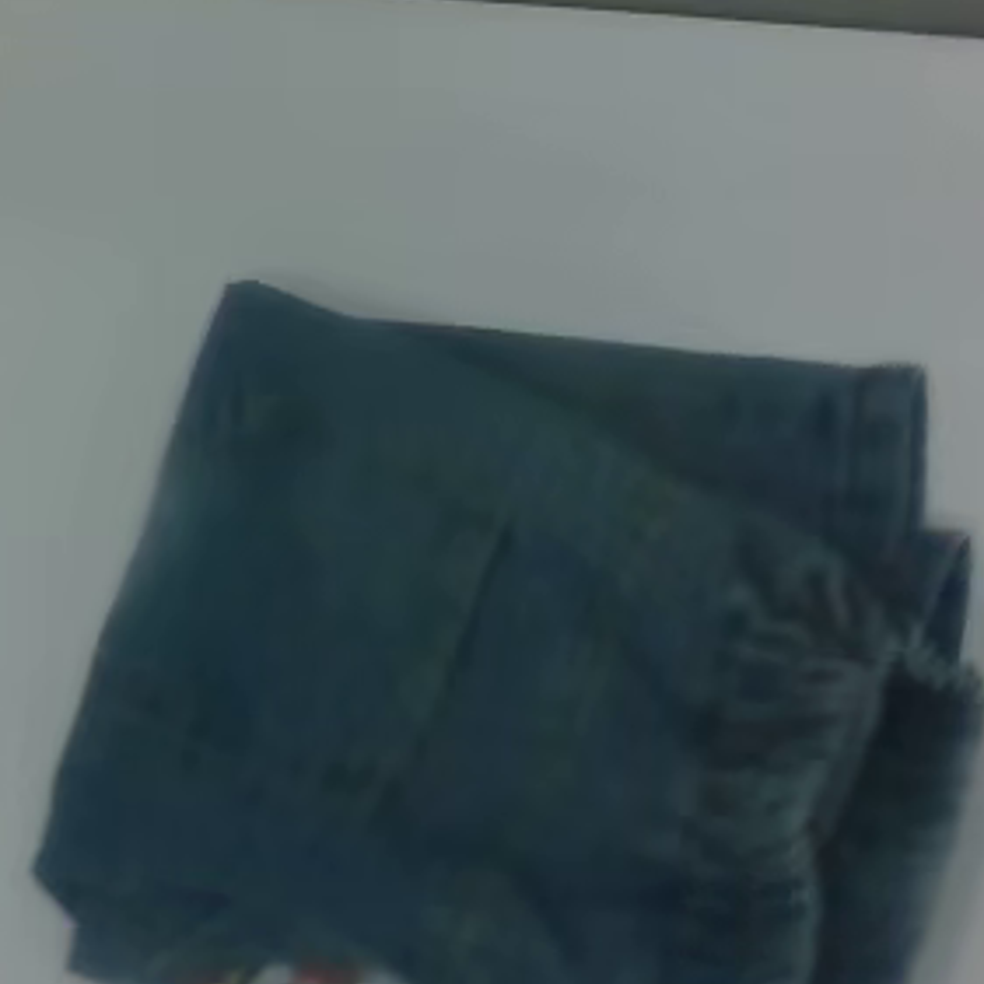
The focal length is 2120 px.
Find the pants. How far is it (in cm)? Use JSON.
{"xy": [513, 698], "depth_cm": 63.5}
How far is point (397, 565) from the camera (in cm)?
67.0
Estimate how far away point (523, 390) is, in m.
0.684
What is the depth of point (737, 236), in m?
0.696
